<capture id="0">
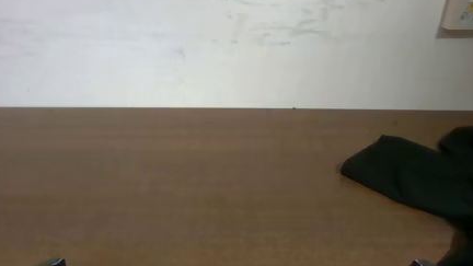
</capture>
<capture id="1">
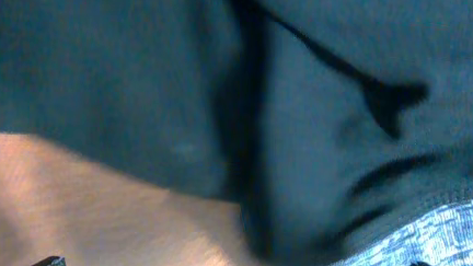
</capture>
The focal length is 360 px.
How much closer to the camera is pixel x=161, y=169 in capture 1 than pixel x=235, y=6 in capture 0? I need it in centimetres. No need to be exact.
41 centimetres

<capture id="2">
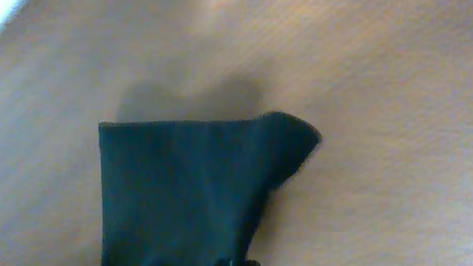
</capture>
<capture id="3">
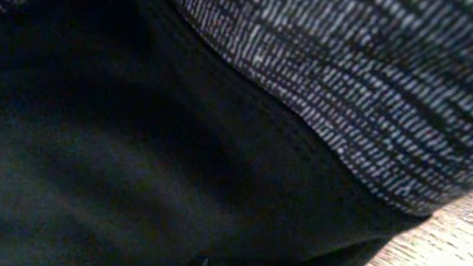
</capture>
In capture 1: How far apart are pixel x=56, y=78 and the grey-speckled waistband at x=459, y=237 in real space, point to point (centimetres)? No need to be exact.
16 centimetres

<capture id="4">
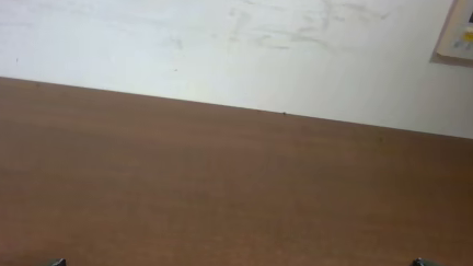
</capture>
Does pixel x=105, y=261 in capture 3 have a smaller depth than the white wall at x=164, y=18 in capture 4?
yep

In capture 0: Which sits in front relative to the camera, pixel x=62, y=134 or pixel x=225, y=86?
pixel x=62, y=134

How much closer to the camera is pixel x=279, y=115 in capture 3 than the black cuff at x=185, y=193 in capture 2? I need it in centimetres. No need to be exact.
9 centimetres

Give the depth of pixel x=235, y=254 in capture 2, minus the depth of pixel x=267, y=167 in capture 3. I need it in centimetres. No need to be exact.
7 centimetres

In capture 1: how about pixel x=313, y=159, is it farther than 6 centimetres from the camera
yep

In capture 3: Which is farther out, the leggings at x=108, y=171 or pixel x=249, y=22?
the leggings at x=108, y=171

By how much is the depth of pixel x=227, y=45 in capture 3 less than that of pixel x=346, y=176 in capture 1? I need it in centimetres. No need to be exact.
6 centimetres

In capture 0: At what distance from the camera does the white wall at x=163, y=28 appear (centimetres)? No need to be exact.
57 centimetres

